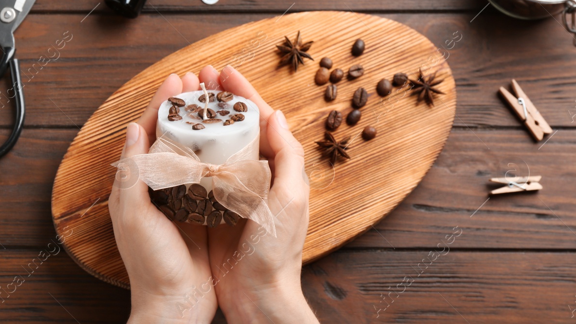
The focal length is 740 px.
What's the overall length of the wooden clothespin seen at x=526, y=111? Approximately 46 mm
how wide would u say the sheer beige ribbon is Approximately 41 mm
